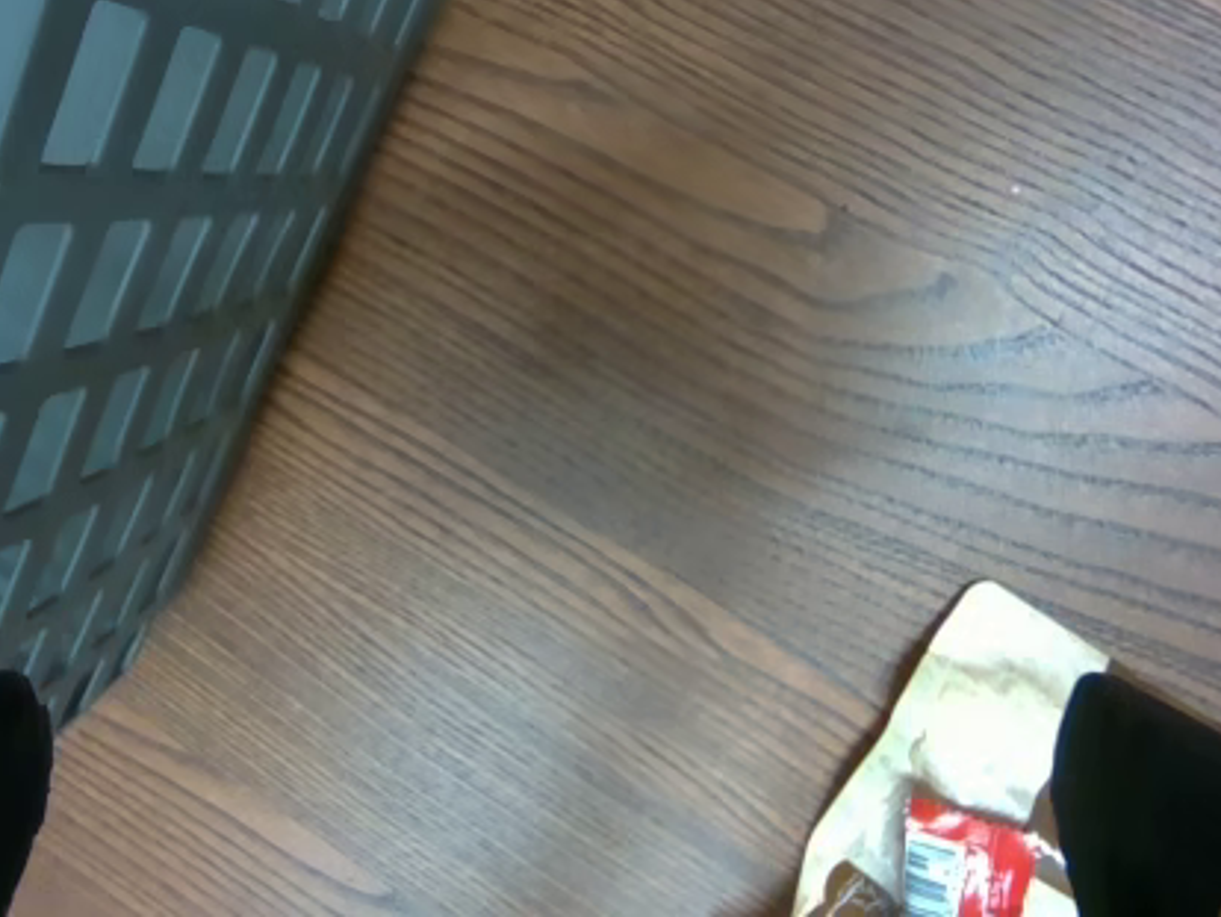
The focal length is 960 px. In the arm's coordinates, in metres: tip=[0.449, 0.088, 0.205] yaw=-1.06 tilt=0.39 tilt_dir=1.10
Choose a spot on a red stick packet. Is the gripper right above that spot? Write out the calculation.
Red stick packet: pixel (968, 853)
Spot straight below the gripper: (686, 410)
Offset right in the image ≈ 0.091 m
Offset up in the image ≈ -0.135 m
Image right, in the arm's axes = (cos(yaw), sin(yaw)) = (cos(-1.06), sin(-1.06)) = (0.489, -0.872)
Image up, in the arm's axes = (-sin(yaw), cos(yaw)) = (0.872, 0.489)
Move = offset right · image right + offset up · image up = 0.091 · (0.489, -0.872) + (-0.135) · (0.872, 0.489) = (-0.073, -0.145) m
New position = tip + move = (0.449, 0.088) + (-0.073, -0.145) = (0.376, -0.057) m
Length of the move = √((-0.073)² + (-0.145)²) = 0.162 m
Lined up (within 0.02 m)? 0.162 ≥ 0.02, so no
